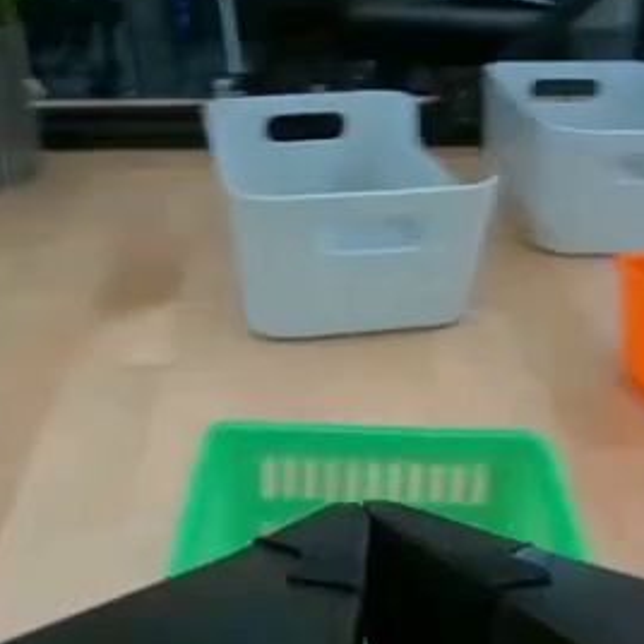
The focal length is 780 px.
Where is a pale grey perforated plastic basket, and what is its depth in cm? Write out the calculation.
Pixel: (359, 224)
Edge pixels: (230, 221), (494, 199)
Apparent span = √((494 − 230)² + (221 − 199)²) = 265 px
Real span ≈ 13.5 cm
Distance = focal length × real span / apparent span = 780 × 13.5 / 265 = 39.7 cm
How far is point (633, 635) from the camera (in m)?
0.055
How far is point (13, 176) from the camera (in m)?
0.629
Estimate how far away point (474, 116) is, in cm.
72.4
